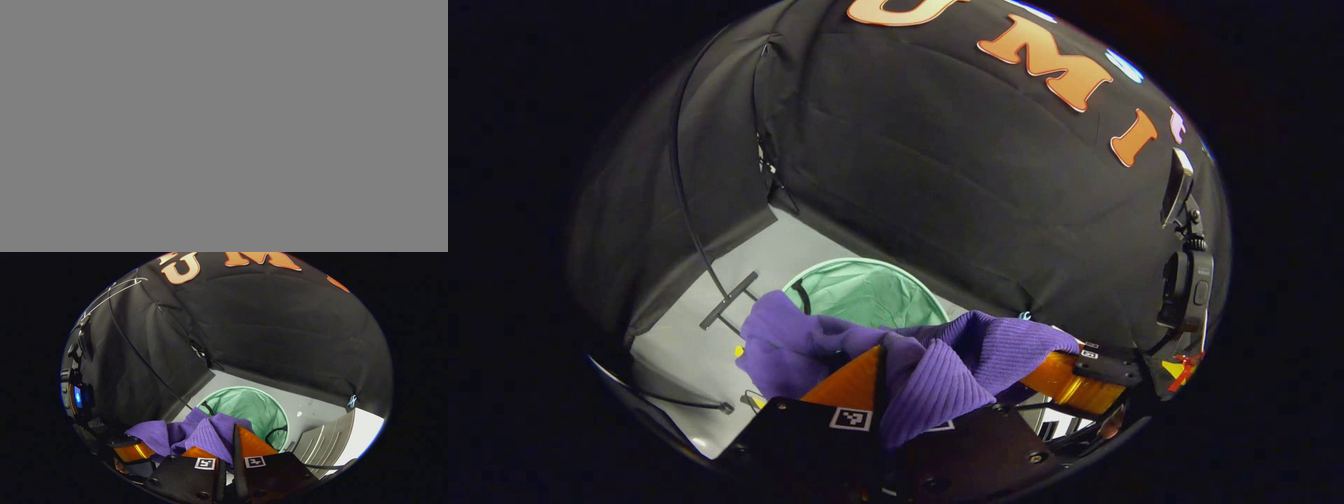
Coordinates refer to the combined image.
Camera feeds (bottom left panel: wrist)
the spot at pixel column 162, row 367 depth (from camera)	792 mm
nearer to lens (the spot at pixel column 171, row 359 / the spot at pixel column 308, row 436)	the spot at pixel column 308, row 436
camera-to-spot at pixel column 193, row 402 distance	892 mm
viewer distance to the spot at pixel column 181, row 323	762 mm
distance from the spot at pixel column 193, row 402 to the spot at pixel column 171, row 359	448 mm
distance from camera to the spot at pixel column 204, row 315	630 mm
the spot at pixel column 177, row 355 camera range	846 mm
